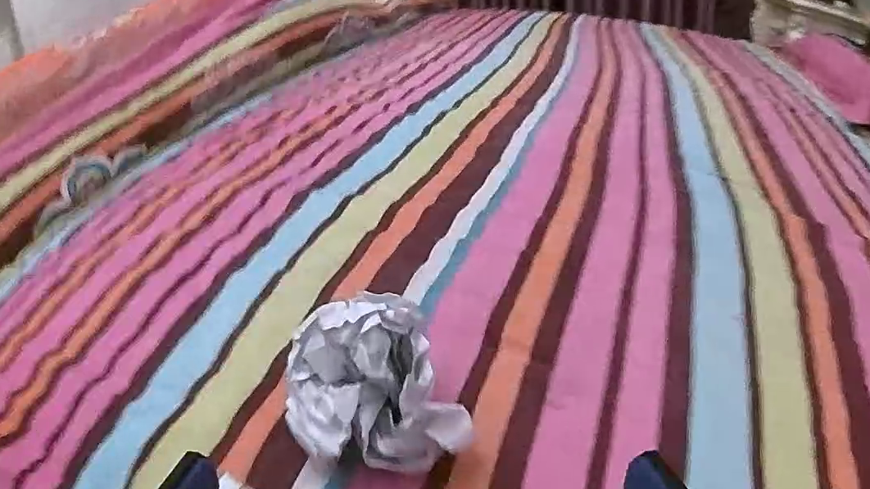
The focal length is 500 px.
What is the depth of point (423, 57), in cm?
70.1
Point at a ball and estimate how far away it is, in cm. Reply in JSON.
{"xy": [372, 386], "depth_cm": 19.0}
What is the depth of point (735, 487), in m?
0.172
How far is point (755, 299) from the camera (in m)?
0.252
